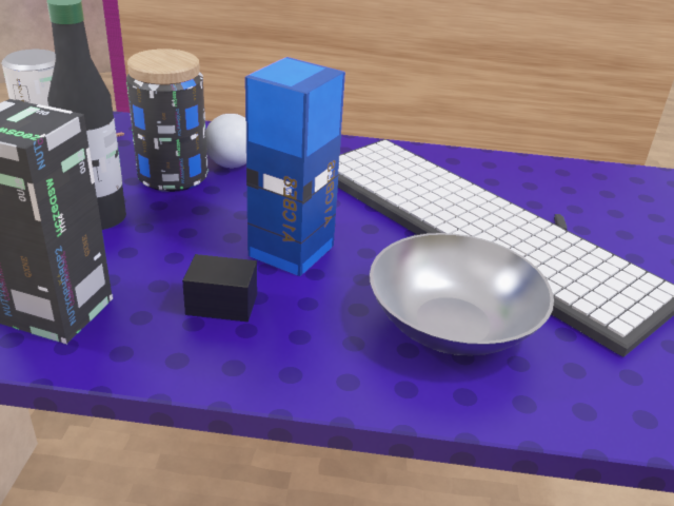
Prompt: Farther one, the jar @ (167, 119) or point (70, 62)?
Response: the jar @ (167, 119)

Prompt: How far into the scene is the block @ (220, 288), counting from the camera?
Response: 61.5 cm

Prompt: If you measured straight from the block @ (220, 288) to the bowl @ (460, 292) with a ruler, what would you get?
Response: 23.4 cm

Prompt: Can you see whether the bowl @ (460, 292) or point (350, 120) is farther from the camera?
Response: point (350, 120)

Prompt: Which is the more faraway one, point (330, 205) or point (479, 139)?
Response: point (479, 139)

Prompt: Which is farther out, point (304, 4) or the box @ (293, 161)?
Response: point (304, 4)

